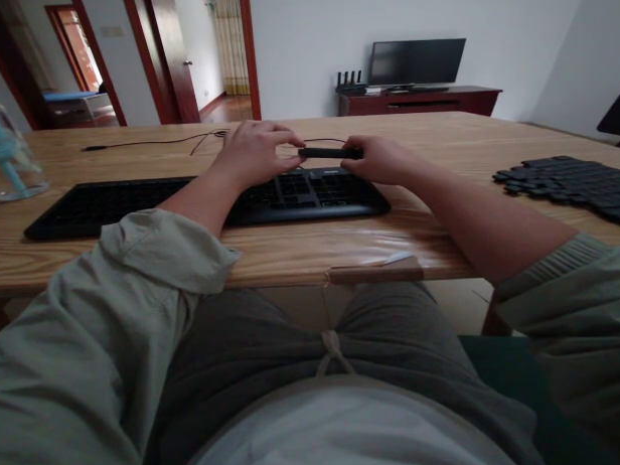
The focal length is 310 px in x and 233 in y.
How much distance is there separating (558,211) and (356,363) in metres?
0.34

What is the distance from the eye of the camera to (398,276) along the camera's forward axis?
314 millimetres

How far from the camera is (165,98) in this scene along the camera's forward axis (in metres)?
2.40

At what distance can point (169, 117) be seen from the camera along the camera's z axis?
250.3 cm

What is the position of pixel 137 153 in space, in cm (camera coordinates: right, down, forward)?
(-36.0, -21.4, 58.4)

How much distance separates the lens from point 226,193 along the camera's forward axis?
0.31 meters

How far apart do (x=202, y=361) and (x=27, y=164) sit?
0.44 meters

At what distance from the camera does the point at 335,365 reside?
0.45m

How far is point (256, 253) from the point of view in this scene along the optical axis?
31.4 centimetres

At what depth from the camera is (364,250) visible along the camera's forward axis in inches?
12.87

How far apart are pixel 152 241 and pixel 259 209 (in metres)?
0.16

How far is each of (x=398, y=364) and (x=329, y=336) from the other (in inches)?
3.82

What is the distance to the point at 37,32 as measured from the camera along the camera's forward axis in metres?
4.00

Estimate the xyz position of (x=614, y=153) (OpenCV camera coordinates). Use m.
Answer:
(0.512, -0.181, 0.559)

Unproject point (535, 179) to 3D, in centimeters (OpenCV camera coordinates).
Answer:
(30.7, -10.1, 45.1)

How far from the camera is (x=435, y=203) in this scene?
324mm
